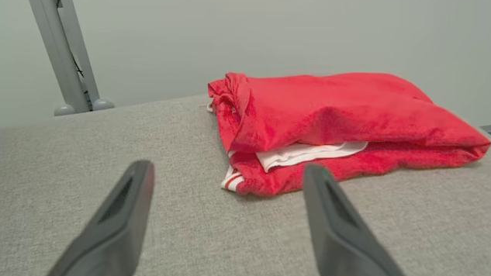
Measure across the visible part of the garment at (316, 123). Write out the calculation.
Actual span ≈ 17.6 cm
Opposite edges: (221, 138), (436, 105)
Span in the image = √((436 - 221)² + (138 - 105)²) = 218 px
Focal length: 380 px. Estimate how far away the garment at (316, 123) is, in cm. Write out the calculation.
Distance from the camera = focal length · actual span / span in the image = 380 · 17.6 / 218 = 30.7 cm
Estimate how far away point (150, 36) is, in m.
0.652
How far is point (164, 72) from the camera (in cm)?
69.4
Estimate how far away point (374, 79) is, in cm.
37.0
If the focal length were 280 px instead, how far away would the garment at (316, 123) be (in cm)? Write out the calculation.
Distance from the camera = focal length · actual span / span in the image = 280 · 17.6 / 218 = 22.6 cm
